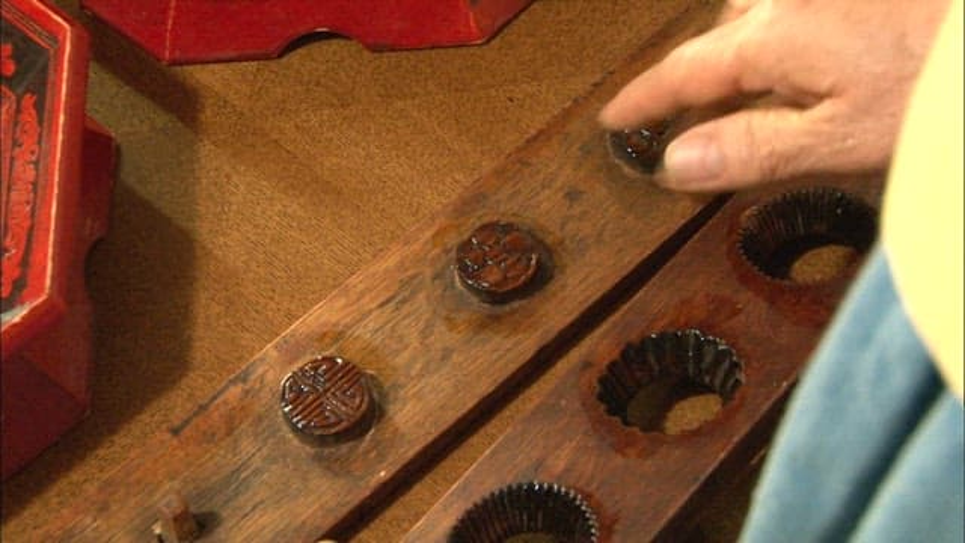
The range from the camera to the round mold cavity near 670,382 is 66 cm.
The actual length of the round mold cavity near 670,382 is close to 5 cm.
